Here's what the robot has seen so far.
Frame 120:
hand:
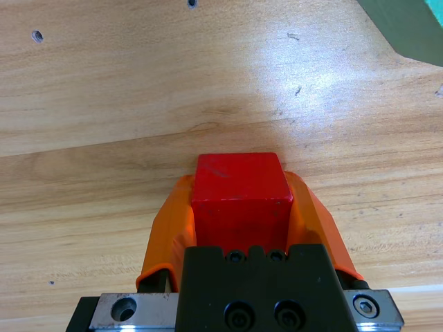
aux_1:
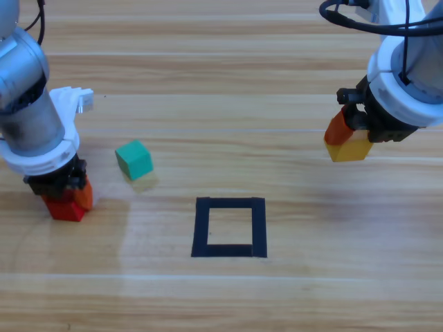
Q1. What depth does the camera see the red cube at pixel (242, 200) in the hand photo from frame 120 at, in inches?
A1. I'd estimate 4.2 inches.

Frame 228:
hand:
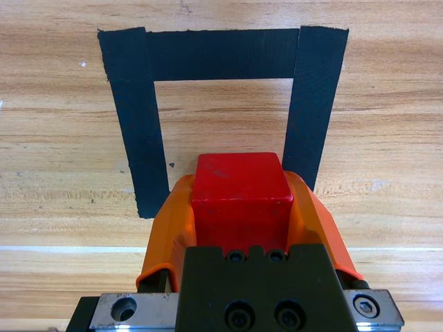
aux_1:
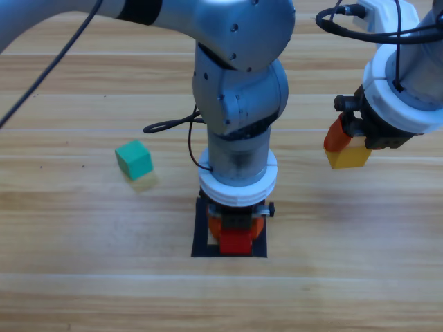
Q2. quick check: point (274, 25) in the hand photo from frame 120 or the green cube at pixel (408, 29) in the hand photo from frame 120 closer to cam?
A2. The green cube at pixel (408, 29) in the hand photo from frame 120 is closest.

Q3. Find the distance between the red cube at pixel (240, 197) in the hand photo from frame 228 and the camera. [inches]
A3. 4.4 inches.

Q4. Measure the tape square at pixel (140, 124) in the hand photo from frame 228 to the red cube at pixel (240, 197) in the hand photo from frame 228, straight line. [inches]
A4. Somewhere around 2.4 inches.

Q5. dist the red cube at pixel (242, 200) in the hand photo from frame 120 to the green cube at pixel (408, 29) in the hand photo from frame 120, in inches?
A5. They're about 3.3 inches apart.

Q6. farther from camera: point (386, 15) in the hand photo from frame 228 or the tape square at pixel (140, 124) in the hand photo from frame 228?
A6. The tape square at pixel (140, 124) in the hand photo from frame 228 is further away.

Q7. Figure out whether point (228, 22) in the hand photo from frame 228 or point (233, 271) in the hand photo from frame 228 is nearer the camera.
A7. Point (233, 271) in the hand photo from frame 228 sits closer.

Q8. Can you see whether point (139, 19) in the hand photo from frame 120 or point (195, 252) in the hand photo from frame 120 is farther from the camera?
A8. My answer is point (139, 19) in the hand photo from frame 120.

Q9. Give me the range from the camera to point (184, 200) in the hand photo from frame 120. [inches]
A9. Point (184, 200) in the hand photo from frame 120 sits about 4.5 inches away.

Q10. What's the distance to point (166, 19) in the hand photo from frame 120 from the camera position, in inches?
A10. Close to 4.3 inches.

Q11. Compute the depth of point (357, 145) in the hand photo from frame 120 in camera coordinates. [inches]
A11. Around 5.4 inches.

